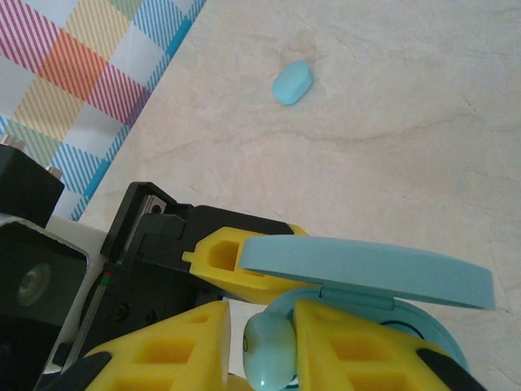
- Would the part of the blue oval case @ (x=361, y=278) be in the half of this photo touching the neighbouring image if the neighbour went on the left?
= no
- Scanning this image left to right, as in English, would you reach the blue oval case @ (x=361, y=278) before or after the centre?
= after
